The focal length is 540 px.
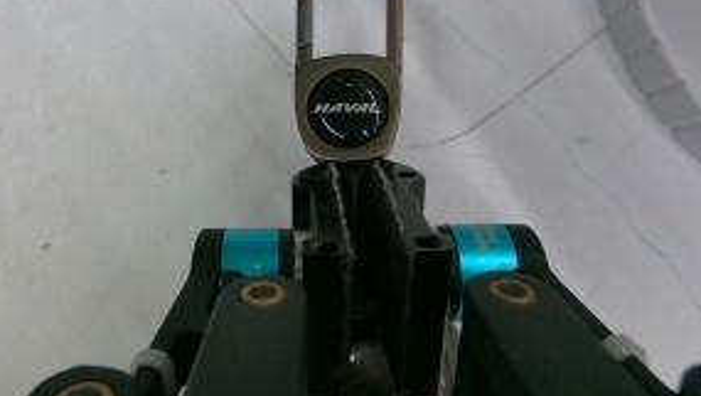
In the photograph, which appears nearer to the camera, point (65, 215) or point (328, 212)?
point (328, 212)

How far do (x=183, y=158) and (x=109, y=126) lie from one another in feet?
0.07

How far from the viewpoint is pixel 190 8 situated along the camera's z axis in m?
0.14

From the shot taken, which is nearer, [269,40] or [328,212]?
[328,212]

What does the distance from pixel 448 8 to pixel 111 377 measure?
11.4 cm

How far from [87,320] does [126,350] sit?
1.3 cm

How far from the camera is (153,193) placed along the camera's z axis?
0.443ft

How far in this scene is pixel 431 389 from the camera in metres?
0.08

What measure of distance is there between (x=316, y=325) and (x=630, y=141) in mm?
95

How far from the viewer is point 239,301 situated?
2.75 inches

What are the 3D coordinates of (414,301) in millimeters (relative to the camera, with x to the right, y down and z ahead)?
(9, 15, 79)

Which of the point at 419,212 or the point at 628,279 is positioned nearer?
the point at 419,212

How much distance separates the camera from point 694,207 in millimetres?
133

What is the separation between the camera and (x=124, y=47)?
5.34 inches

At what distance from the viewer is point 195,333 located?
0.07 metres

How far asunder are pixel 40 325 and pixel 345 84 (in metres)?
0.11

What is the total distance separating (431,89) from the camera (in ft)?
0.44

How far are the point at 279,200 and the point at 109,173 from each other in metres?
0.05

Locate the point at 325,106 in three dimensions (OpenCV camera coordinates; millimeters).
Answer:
(-4, -16, 93)

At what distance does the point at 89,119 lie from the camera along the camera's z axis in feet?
0.44

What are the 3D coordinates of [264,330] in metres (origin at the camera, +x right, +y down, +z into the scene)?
(-0.010, 0.016, 0.064)
